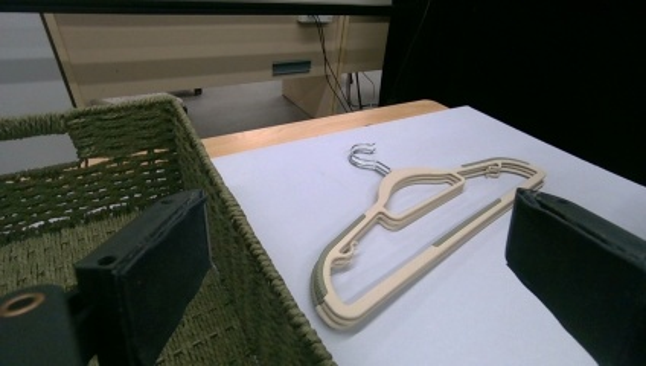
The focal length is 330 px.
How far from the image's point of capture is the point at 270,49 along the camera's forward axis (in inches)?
59.82

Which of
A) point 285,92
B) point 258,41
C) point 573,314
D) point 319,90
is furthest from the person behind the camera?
point 285,92

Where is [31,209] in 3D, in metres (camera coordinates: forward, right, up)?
(0.301, -0.268, -0.024)

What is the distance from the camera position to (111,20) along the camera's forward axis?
45.29 inches

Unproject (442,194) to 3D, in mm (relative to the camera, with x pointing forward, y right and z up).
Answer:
(420, 151, -14)

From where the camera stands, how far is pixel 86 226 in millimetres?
324

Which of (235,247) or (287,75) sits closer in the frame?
(235,247)

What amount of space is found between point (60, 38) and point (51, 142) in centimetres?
36.8

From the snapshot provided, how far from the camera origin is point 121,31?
1.180 m

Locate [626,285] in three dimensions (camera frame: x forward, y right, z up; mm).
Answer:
(61, 56, -19)

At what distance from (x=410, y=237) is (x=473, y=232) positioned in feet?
0.250

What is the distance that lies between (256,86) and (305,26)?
0.914m

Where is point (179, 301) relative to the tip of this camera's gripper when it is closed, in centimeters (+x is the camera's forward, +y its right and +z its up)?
(-3.7, -4.3, -2.0)

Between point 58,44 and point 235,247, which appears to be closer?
point 235,247

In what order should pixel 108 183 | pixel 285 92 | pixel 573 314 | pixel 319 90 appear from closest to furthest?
1. pixel 573 314
2. pixel 108 183
3. pixel 319 90
4. pixel 285 92

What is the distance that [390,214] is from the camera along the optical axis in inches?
14.92

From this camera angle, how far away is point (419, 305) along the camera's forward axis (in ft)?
0.971

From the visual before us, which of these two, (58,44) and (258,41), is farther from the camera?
(258,41)

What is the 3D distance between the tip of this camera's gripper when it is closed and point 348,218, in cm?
27.5

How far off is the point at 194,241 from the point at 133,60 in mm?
1439

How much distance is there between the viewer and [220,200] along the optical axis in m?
0.215

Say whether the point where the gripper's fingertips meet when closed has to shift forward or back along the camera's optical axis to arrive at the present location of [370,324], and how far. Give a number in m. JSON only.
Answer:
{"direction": "forward", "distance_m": 0.164}

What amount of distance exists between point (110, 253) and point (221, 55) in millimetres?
1518

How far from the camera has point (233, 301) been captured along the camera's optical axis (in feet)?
0.867

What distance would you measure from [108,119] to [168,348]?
20.5 cm

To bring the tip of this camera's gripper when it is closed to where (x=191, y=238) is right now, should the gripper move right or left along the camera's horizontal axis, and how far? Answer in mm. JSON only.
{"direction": "left", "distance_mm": 42}

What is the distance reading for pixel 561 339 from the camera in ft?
0.926
